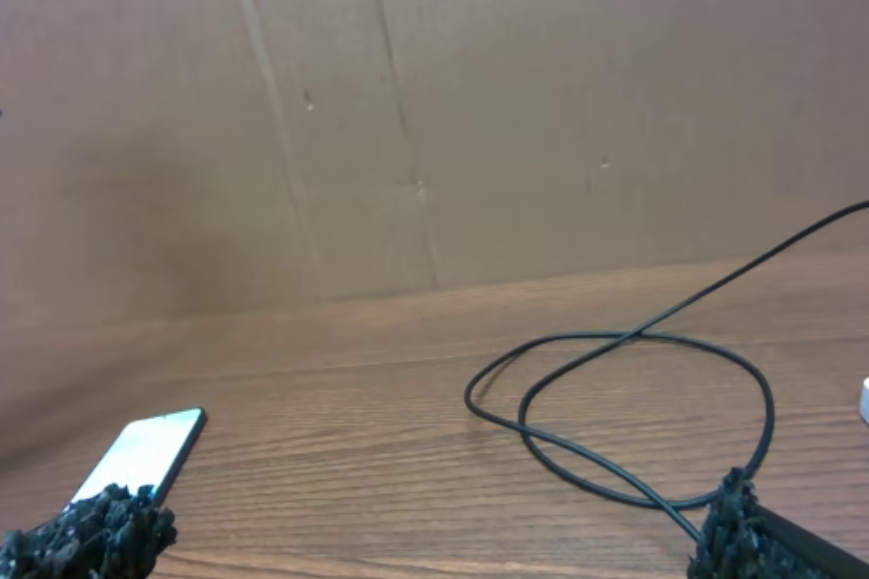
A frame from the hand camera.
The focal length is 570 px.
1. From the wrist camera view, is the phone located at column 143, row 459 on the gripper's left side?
yep
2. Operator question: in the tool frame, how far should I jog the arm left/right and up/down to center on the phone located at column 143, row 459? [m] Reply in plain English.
Move 0.231 m to the left and 0.222 m down.
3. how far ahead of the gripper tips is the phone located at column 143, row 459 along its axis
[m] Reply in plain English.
The phone located at column 143, row 459: 0.285 m.
